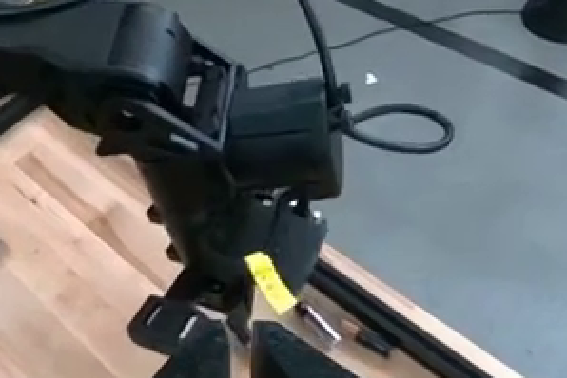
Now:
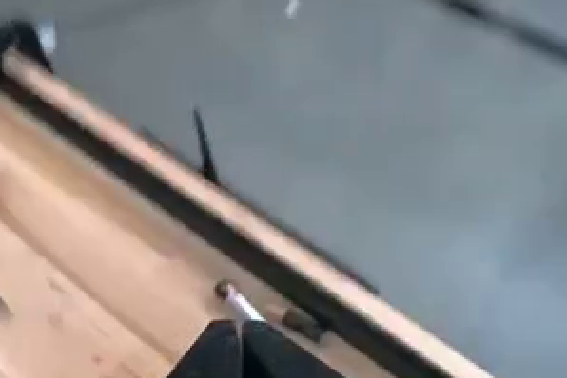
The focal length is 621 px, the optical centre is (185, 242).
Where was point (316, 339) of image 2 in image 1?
[386, 354]
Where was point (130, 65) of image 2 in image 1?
hidden
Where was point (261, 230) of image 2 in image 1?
[336, 260]
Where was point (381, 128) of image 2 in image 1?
[457, 193]
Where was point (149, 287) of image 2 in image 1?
hidden
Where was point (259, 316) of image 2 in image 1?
[335, 332]
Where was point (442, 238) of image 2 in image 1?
[519, 302]
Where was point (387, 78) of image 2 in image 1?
[463, 147]
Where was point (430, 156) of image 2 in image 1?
[507, 222]
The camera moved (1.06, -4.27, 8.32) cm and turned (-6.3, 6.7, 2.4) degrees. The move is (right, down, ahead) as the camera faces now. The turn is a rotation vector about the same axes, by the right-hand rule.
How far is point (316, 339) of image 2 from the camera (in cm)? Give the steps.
Same point in image 1: (386, 354)
Lens distortion: small
With the camera's turn undone = (386, 354) rotated by (6.3, -6.7, -2.4) degrees = (309, 276)
Parallax in y = 276 - 339 = -63 px
Pixels from centre = 276 - 242 = 34 px
Depth = (focal length * move down - pixels from centre * move ahead) / parallax = (621 * (-4.27) - 34 * 8.32) / (-63) = (-2651.67 - 282.88) / (-63) = -2934.55 / (-63) = 46.6 cm
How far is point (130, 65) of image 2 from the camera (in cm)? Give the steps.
Same point in image 1: hidden, so can't triangulate
Estimated depth ≈ 177.6 cm
